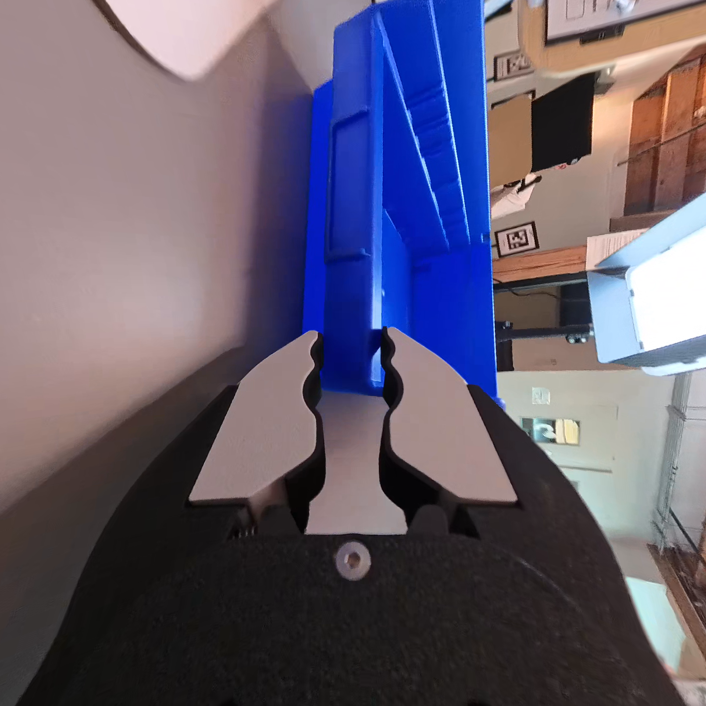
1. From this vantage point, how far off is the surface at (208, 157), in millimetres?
118
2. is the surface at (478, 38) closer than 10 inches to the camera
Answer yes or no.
yes
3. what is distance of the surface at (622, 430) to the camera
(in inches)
168.5
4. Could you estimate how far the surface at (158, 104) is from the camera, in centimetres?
10.0
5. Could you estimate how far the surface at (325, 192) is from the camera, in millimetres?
178
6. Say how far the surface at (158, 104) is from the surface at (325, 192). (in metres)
0.093
